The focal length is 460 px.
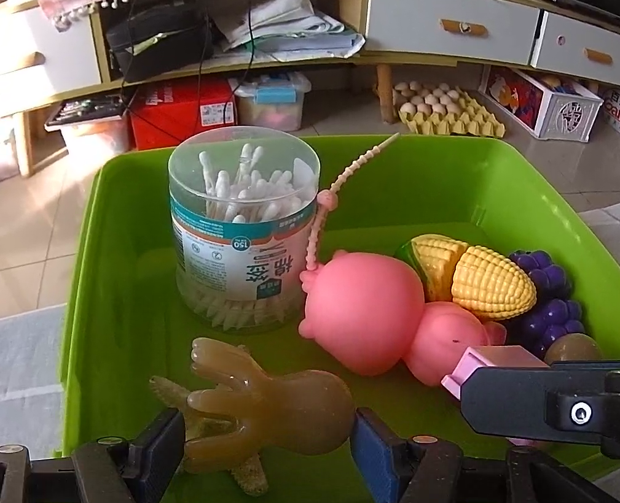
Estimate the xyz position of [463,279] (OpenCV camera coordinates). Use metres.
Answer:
(0.071, 0.011, 0.205)

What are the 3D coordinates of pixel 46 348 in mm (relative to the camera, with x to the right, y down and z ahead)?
(-140, 48, 212)

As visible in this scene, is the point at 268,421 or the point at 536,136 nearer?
the point at 268,421

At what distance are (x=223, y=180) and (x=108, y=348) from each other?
3.29 inches

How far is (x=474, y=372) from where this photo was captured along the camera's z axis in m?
0.11

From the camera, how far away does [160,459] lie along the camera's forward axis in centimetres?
10.4

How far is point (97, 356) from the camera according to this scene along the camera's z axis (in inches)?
6.13

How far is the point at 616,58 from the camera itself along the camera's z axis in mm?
1078

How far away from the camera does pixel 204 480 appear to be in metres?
0.17

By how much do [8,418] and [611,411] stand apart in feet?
0.79

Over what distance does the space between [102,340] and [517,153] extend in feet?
0.84

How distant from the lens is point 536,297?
19.6 cm

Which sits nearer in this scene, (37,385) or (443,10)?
(37,385)

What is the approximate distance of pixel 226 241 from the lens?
0.19 meters

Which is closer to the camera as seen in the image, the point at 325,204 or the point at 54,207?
the point at 325,204

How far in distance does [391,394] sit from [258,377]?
90 millimetres

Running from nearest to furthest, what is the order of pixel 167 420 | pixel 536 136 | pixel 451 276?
pixel 167 420 → pixel 451 276 → pixel 536 136

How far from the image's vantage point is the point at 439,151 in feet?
0.90

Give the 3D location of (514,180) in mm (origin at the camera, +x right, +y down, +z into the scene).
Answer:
(130, -49, 272)

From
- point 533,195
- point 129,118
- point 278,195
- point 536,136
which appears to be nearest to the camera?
point 278,195

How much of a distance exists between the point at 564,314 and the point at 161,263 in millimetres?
222

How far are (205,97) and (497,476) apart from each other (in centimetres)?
97.6

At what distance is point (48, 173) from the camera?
37.02 inches
